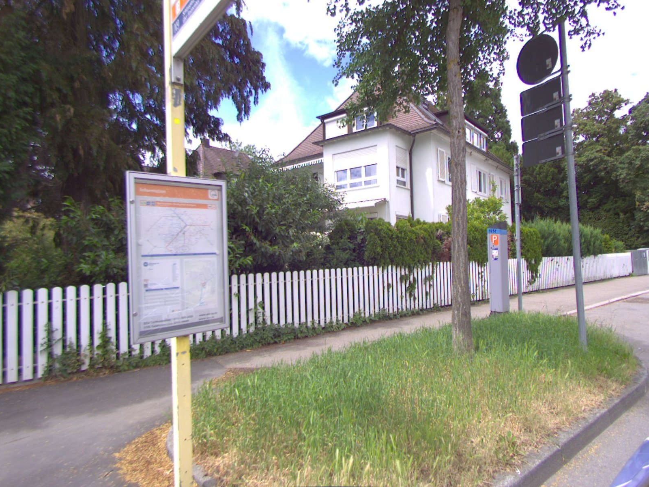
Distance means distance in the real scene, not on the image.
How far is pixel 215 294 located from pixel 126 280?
139cm

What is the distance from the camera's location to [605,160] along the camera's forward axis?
24.1 meters

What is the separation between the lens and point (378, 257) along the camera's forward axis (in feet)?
27.3

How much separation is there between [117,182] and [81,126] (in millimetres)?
1221

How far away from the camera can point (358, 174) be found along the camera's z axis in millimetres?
20389

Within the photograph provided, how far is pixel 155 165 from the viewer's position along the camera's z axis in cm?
831

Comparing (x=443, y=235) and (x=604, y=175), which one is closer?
(x=443, y=235)

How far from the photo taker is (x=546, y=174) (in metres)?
27.0

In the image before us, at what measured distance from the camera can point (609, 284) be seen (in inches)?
550

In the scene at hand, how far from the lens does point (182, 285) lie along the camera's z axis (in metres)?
5.78

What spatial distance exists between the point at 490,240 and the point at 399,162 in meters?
10.4

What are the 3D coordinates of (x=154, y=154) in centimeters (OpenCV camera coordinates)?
(-353, -179, 849)

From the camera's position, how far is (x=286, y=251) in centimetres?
676

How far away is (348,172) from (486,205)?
658cm

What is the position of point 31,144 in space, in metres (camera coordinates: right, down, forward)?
(-4.23, -1.38, 5.93)

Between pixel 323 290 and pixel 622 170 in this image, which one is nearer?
pixel 323 290

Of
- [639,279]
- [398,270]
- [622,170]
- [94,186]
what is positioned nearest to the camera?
[94,186]

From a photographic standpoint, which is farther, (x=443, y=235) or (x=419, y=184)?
(x=419, y=184)

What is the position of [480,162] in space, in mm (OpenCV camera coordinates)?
(8798, -4430, 22464)

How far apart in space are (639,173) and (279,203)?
29.0 metres

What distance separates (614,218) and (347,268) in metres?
25.1

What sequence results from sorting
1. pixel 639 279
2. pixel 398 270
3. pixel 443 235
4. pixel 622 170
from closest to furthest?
pixel 398 270, pixel 443 235, pixel 639 279, pixel 622 170

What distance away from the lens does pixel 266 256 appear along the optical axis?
6.70 metres
